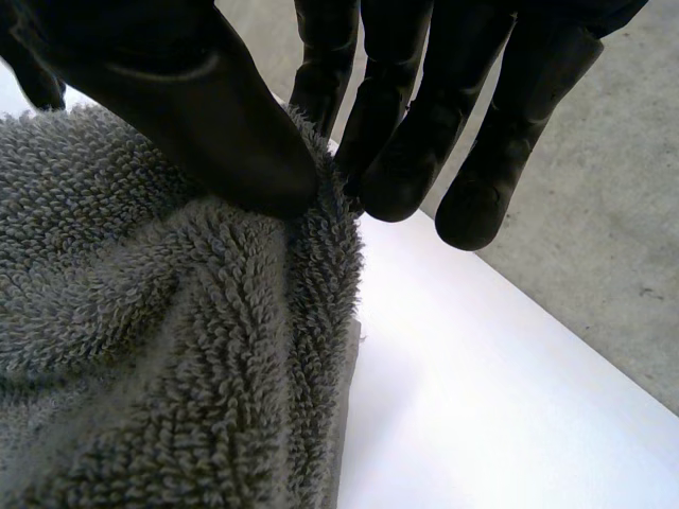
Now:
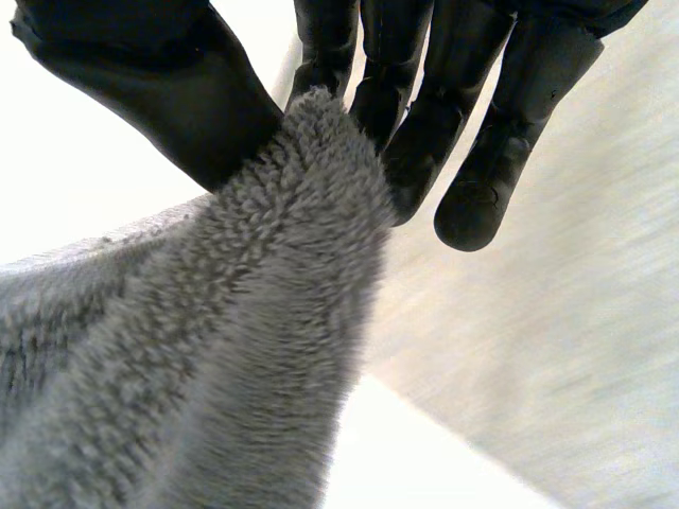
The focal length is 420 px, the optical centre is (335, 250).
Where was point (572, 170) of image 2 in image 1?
out of view
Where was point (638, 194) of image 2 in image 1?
out of view
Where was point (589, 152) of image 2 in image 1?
out of view
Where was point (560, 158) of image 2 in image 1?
out of view
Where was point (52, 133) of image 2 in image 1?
out of view
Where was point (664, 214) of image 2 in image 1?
out of view
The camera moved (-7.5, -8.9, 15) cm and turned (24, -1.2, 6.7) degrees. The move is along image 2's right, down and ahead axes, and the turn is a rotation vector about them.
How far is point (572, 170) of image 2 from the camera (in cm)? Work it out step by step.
Same point in image 1: out of view, so can't triangulate
Depth ≈ 53.7 cm
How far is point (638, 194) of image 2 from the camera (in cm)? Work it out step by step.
Same point in image 1: out of view, so can't triangulate
Depth ≈ 49.5 cm
